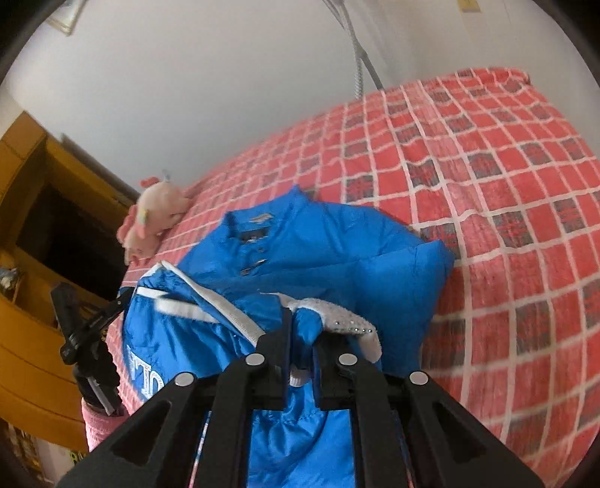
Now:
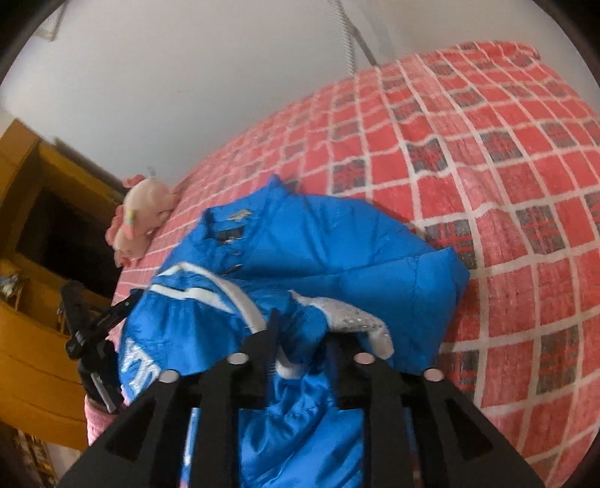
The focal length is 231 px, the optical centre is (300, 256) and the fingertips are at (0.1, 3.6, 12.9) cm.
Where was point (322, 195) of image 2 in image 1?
[337, 203]
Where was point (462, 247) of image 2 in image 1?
[449, 243]
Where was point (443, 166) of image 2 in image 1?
[436, 181]
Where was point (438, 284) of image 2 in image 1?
[431, 263]
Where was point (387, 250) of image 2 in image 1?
[392, 244]
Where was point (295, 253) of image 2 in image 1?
[317, 247]
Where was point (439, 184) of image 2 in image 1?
[432, 196]
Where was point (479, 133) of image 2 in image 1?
[466, 155]
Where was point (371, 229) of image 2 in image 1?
[380, 229]
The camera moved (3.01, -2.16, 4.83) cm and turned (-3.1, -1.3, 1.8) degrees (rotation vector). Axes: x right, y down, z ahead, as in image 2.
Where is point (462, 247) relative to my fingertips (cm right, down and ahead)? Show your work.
In image 1: (449, 243)
Lens distortion: too large to triangulate
Estimated depth ~ 14.5 cm
Right of the camera ~ 12.5 cm
Down from the camera ~ -0.7 cm
From the fingertips = (right, down, depth) - fingertips = (12.5, -0.7, 14.5) - (0.1, 3.6, 12.9) = (12.4, -4.3, 1.6) cm
Would closing now pinch that exact spot? no
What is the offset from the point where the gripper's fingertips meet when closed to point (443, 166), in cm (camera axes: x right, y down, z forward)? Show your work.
In image 1: (436, 181)
Lens distortion: too large to triangulate
Estimated depth ~ 17.7 cm
Right of the camera ~ 13.7 cm
Down from the camera ~ -8.6 cm
From the fingertips = (right, down, depth) - fingertips = (13.7, -8.6, 17.7) - (0.1, 3.6, 12.9) = (13.6, -12.2, 4.8) cm
Would closing now pinch that exact spot? no
